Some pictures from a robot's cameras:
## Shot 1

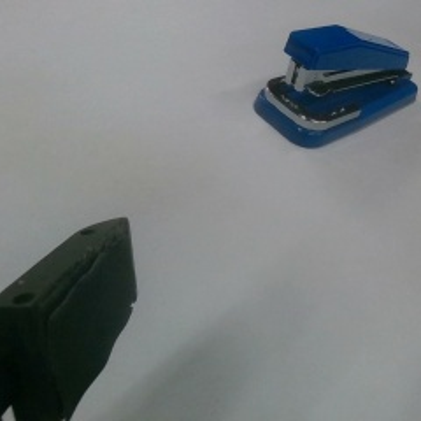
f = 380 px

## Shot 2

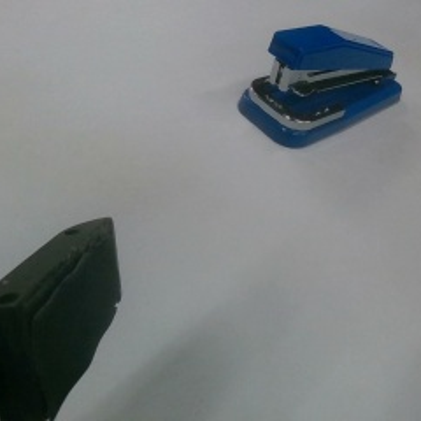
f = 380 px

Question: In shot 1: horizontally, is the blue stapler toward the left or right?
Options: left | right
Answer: right

